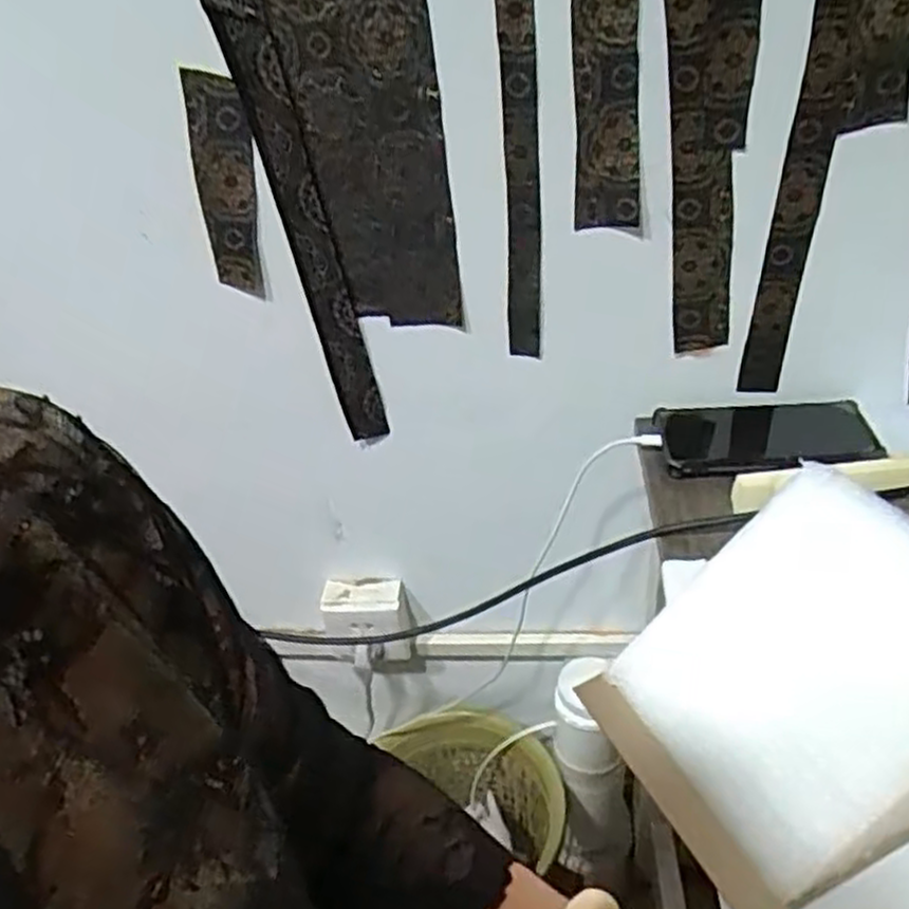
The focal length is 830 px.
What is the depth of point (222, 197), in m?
0.65
